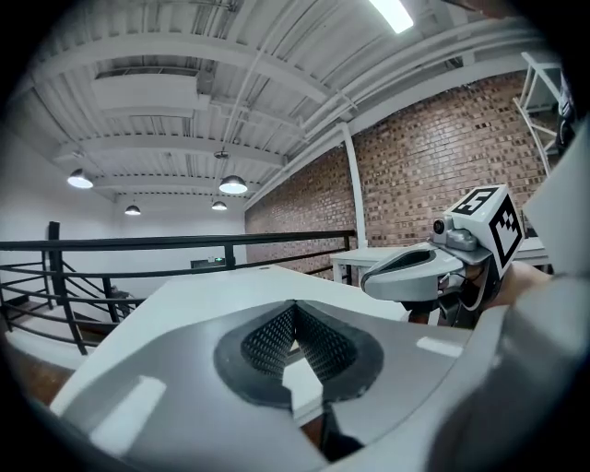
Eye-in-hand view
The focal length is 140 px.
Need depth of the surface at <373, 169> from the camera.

160 cm.

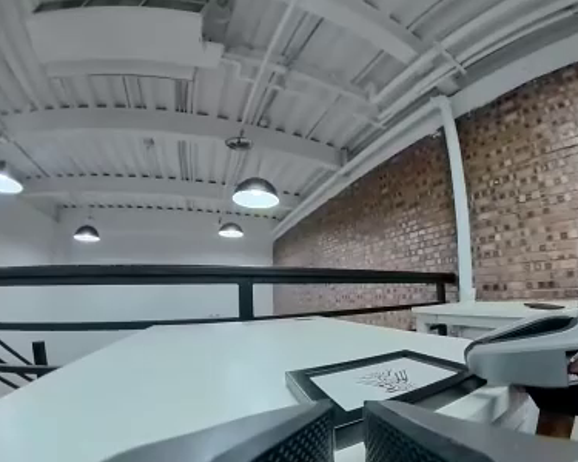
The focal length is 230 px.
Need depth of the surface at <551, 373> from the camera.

6 cm.

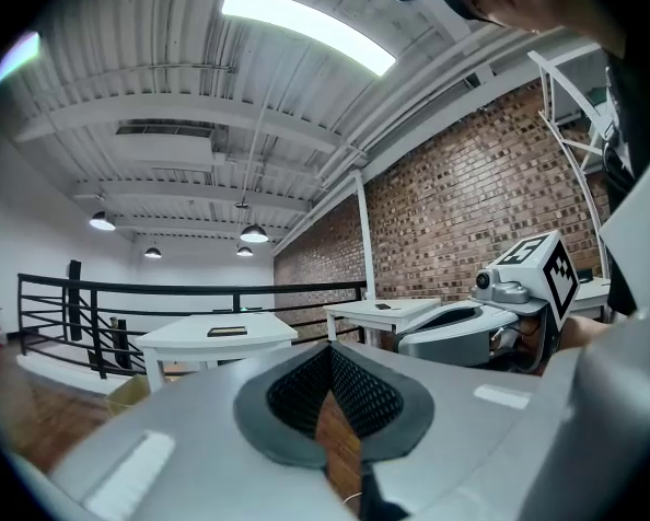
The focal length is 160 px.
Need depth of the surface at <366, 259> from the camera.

205 cm.

